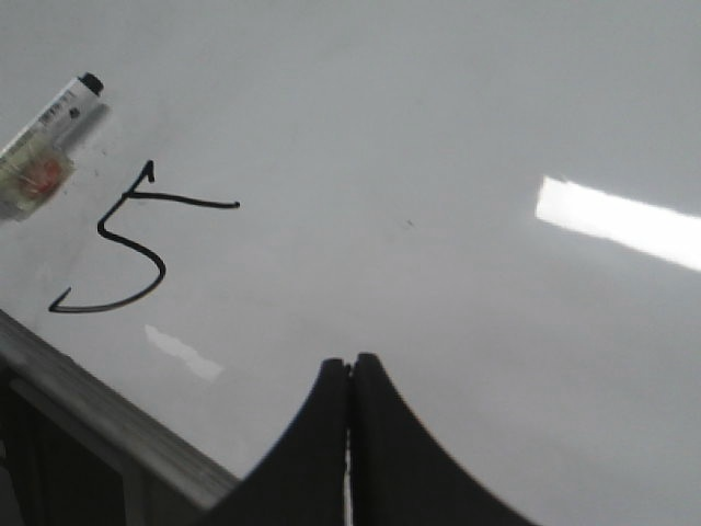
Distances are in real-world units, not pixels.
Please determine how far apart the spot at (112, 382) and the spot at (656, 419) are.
24.6 cm
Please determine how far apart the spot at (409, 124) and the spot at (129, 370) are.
19.1 cm
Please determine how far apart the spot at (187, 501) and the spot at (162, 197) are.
16.2 cm
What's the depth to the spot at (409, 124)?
27.9 cm
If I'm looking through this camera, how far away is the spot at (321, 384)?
9.9 cm
